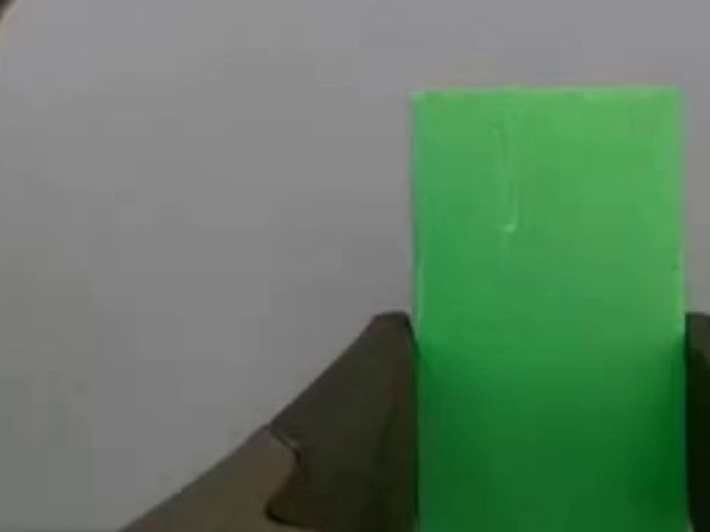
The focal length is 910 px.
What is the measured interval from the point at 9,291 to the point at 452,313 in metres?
0.075

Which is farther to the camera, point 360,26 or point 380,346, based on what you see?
point 360,26

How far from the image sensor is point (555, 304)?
9.5cm

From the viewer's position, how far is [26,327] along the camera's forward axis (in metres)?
0.137

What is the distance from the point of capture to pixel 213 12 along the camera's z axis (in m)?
0.157

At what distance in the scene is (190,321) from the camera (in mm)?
136

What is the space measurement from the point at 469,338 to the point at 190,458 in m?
0.051

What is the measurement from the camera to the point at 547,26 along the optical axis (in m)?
0.153

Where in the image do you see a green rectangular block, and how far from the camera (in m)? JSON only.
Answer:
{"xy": [549, 249], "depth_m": 0.095}

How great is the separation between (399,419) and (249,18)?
0.312 ft

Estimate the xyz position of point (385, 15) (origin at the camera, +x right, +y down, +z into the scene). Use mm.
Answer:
(6, -44, 155)

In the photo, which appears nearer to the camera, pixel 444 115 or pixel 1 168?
pixel 444 115

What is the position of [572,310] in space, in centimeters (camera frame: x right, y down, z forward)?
(2.3, 0.5, 9.5)

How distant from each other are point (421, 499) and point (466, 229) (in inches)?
1.13

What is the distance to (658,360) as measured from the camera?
93mm

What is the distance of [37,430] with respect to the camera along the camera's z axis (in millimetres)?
131

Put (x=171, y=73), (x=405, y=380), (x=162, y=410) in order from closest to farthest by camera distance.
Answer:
(x=405, y=380) → (x=162, y=410) → (x=171, y=73)

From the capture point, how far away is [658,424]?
0.305 feet
